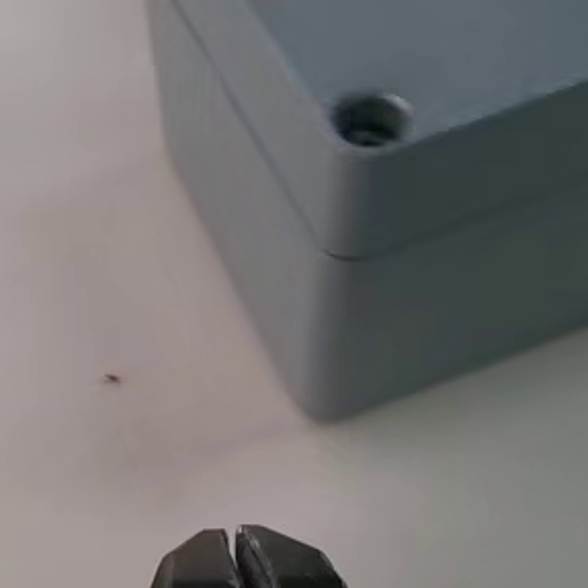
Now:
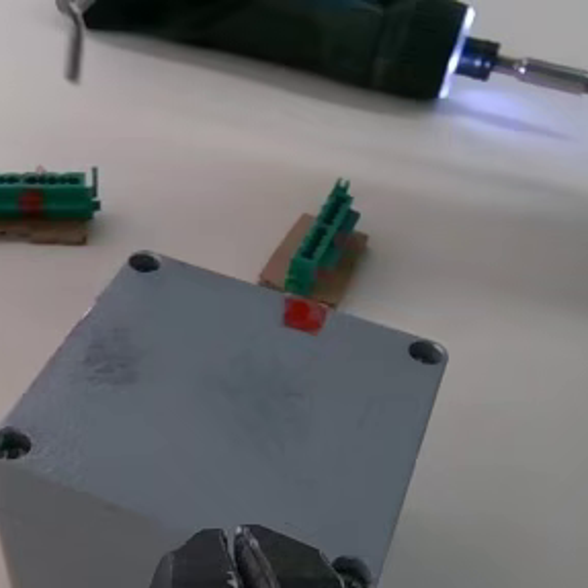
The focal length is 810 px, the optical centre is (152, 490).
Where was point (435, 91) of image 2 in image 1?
out of view
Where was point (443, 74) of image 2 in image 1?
out of view
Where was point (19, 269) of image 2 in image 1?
out of view
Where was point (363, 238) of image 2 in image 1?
out of view
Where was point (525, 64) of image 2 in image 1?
out of view
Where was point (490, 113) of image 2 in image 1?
out of view
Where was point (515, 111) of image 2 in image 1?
out of view
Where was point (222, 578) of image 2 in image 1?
on the gripper
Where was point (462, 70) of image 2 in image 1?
out of view
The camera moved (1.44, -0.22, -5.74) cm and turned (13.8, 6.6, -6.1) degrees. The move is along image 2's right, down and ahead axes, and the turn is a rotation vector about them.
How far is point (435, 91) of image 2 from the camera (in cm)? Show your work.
Same point in image 1: out of view, so can't triangulate
Estimated depth ~ 30.4 cm
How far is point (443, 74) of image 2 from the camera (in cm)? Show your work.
Same point in image 1: out of view, so can't triangulate
Estimated depth ~ 29.8 cm
